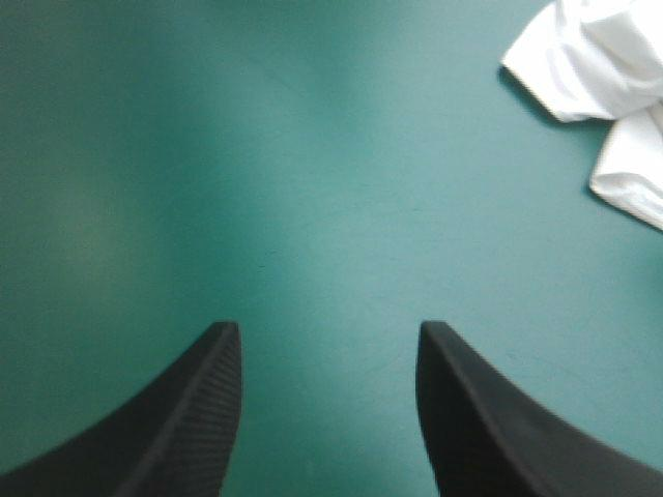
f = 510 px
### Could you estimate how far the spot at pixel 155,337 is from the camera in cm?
About 35.2 centimeters.

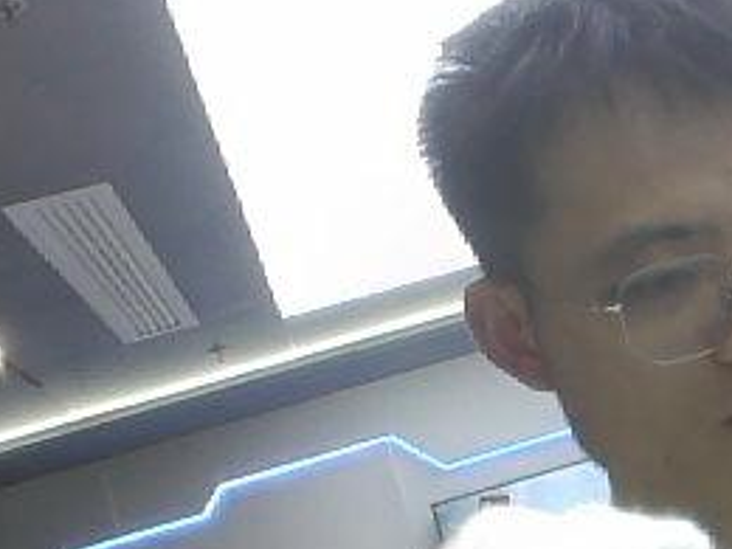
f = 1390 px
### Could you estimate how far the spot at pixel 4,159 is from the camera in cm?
About 341.4 centimeters.

